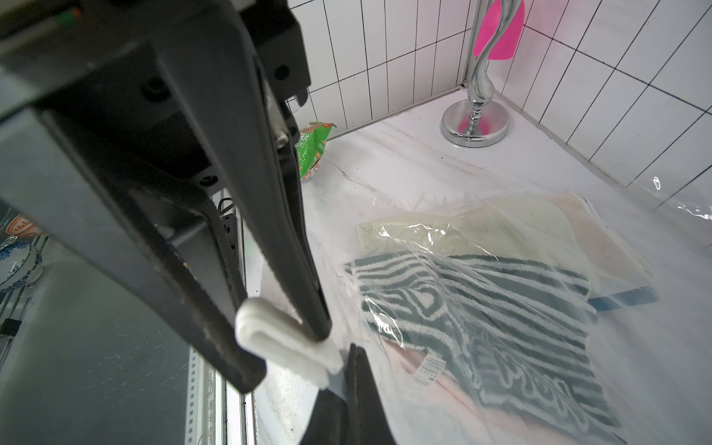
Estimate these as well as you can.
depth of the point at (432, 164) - 58.3 cm.
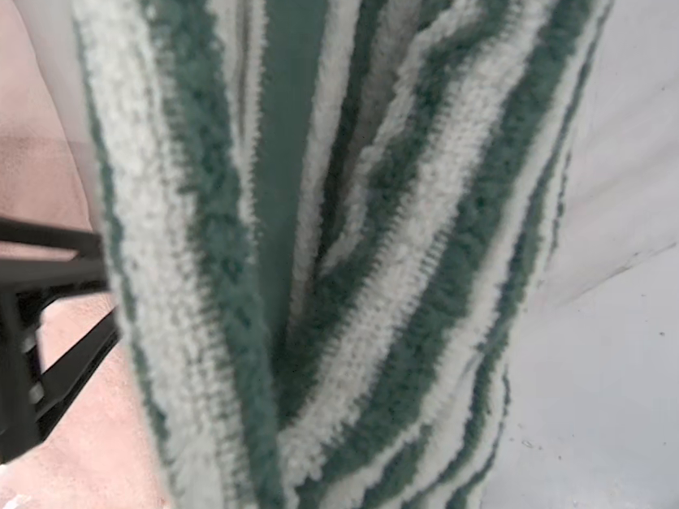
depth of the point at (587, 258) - 24.1 cm.
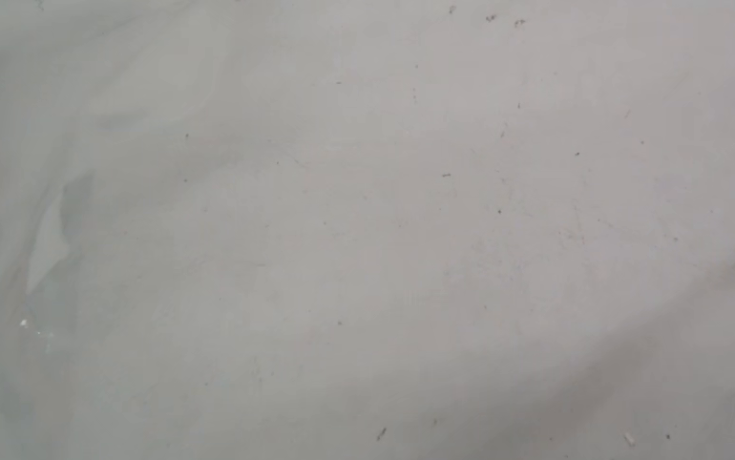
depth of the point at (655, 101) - 23.9 cm.
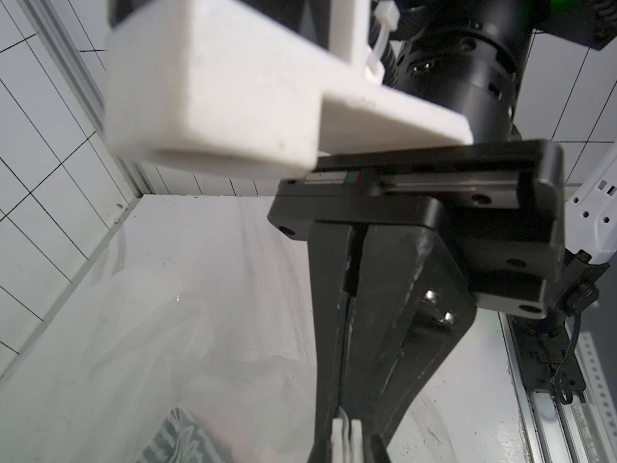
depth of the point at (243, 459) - 38.2 cm.
